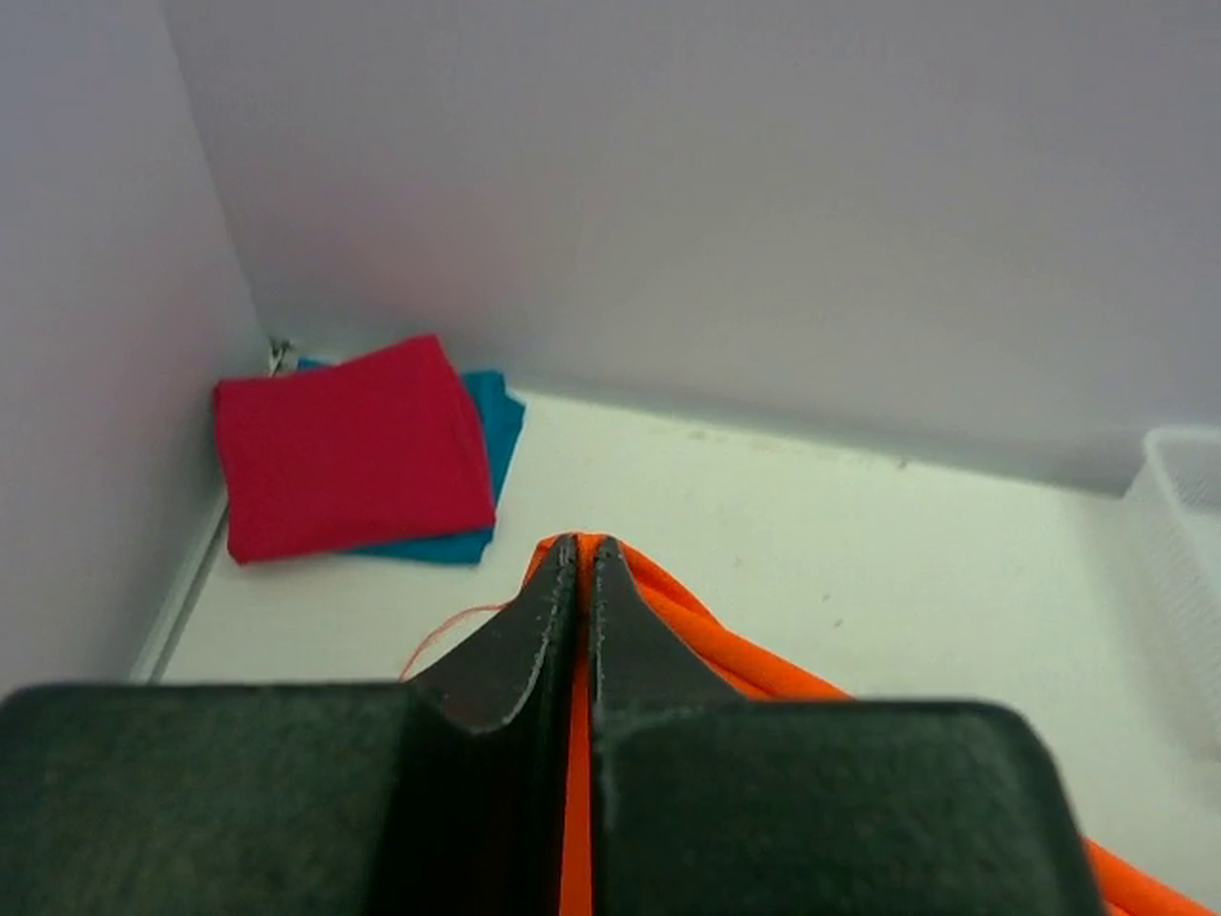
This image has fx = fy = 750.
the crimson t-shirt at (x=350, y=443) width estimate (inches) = 8.9
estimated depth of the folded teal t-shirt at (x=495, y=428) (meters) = 0.750
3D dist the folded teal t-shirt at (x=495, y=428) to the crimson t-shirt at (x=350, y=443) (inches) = 5.6
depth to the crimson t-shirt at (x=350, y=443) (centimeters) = 67.2
